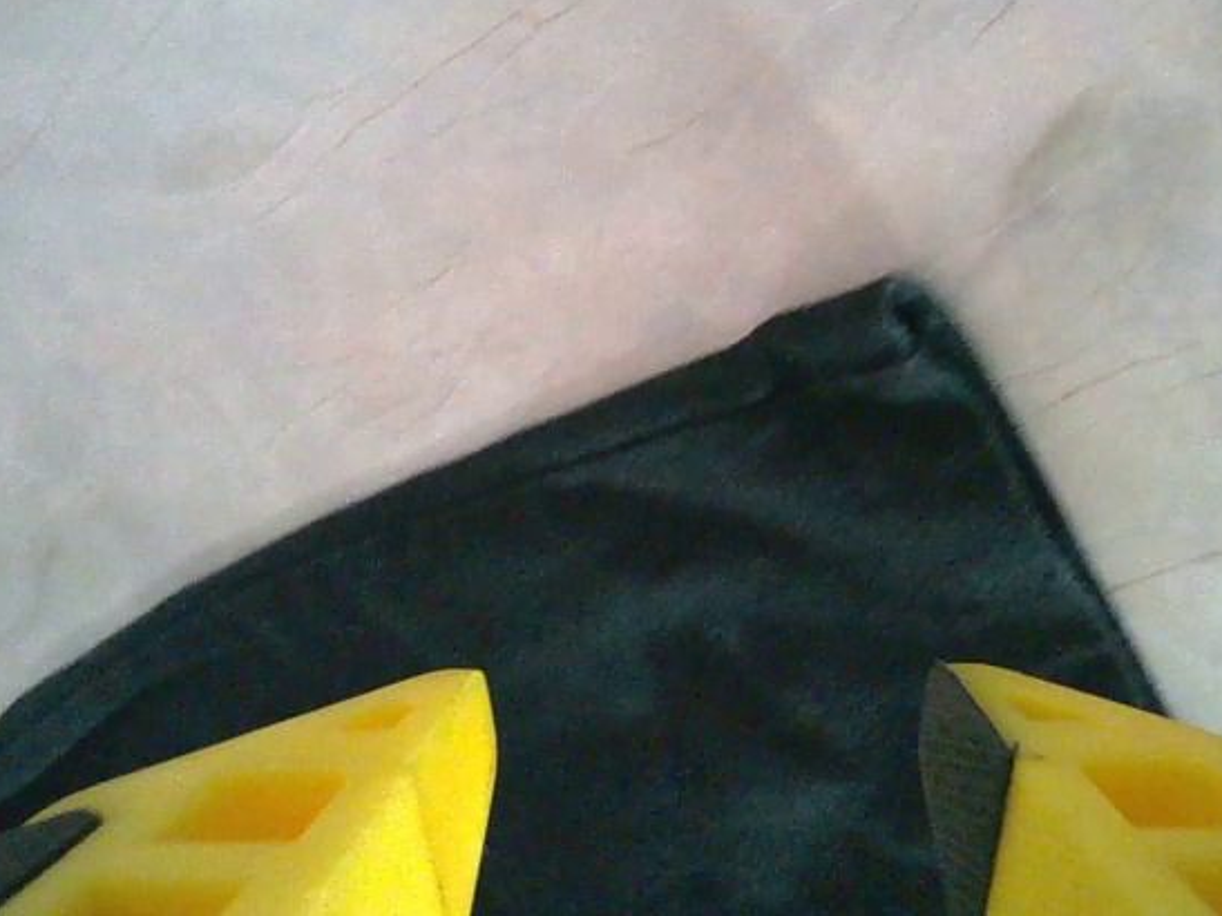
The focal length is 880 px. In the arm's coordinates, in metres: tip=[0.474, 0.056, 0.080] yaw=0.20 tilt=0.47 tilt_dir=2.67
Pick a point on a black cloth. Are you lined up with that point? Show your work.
Black cloth: at (707, 579)
Going straight down, the gripper lands at: (839, 532)
Offset right in the image ≈ -0.025 m
Offset up in the image ≈ -0.013 m
Image right, in the arm's axes = (cos(yaw), sin(yaw)) = (cos(0.20), sin(0.20)) = (0.980, 0.199)
Image up, in the arm's axes = (-sin(yaw), cos(yaw)) = (-0.199, 0.980)
Move = offset right * image right + offset up * image up = -0.025 * (0.980, 0.199) + (-0.013) * (-0.199, 0.980) = (-0.022, -0.018) m
Target = tip + move = (0.474, 0.056) + (-0.022, -0.018) = (0.452, 0.038) m
Length of the move = sqrt((-0.022)^2 + (-0.018)^2) = 0.028 m
Lined up (within 0.02 m)? 0.028 >= 0.02, so no
